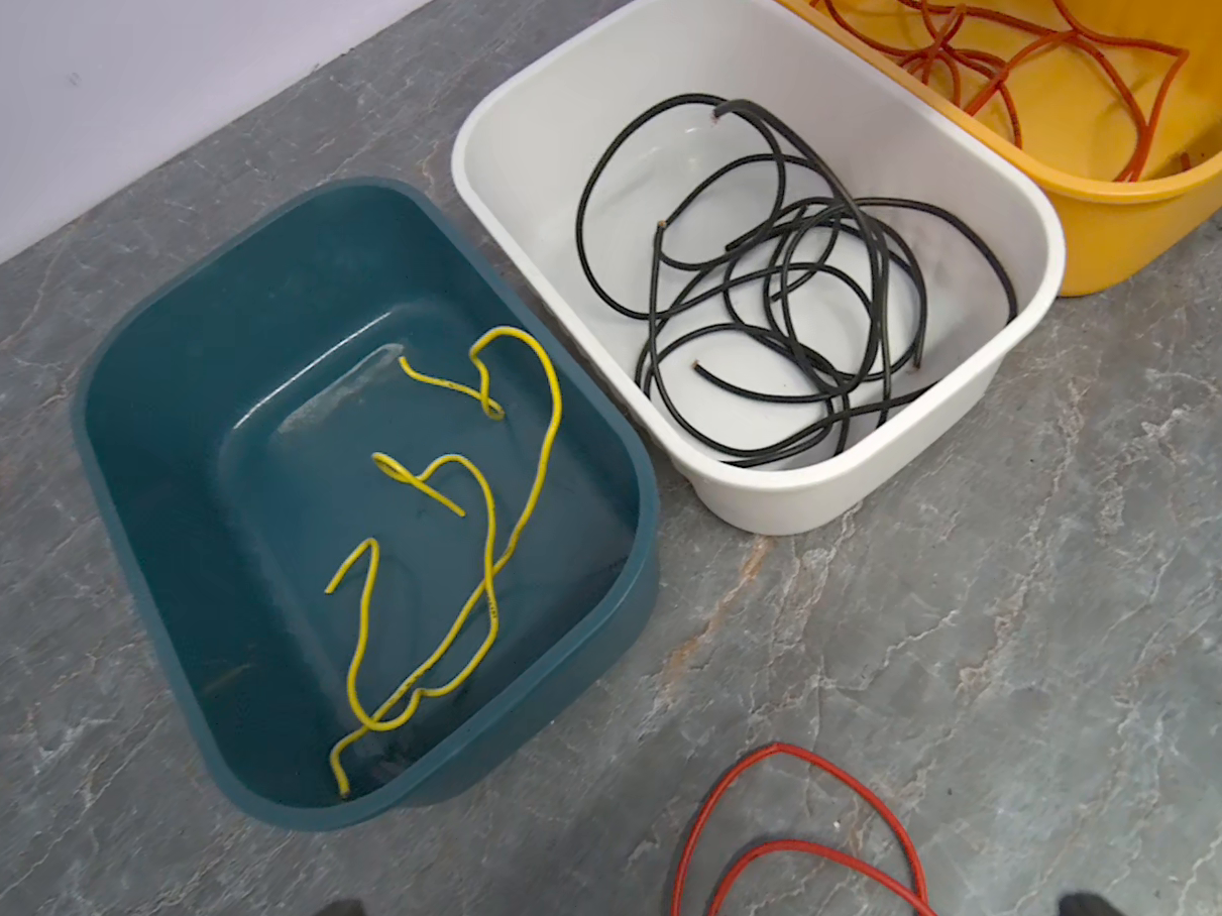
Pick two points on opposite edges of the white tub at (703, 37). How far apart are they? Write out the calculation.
Real span ~ 16.6 cm
Opposite edges: (593, 369), (912, 96)
Span in the image = sqrt((912 - 593)**2 + (369 - 96)**2) = 420 px
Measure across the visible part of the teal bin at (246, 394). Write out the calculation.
Real span ~ 16.5 cm
Opposite edges: (158, 651), (570, 356)
Span in the image = sqrt((570 - 158)**2 + (651 - 356)**2) = 507 px
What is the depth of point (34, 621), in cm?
31.8
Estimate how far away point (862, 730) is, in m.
0.25
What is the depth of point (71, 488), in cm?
34.6
